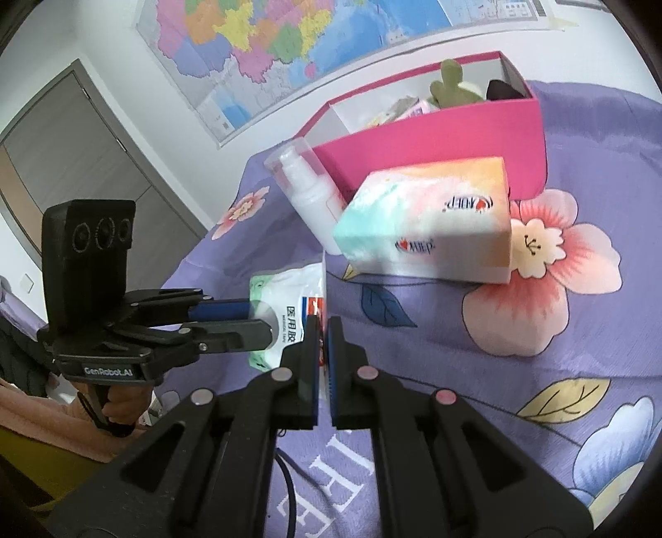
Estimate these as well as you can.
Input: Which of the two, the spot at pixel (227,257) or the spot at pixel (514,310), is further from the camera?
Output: the spot at pixel (227,257)
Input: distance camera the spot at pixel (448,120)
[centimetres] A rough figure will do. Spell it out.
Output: fifteen centimetres
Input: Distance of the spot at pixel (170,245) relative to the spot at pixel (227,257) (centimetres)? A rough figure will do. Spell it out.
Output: one hundred fifteen centimetres
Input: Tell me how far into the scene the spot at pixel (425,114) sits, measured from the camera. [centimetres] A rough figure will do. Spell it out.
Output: fifteen centimetres
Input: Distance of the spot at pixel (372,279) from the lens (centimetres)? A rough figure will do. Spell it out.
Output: twenty centimetres
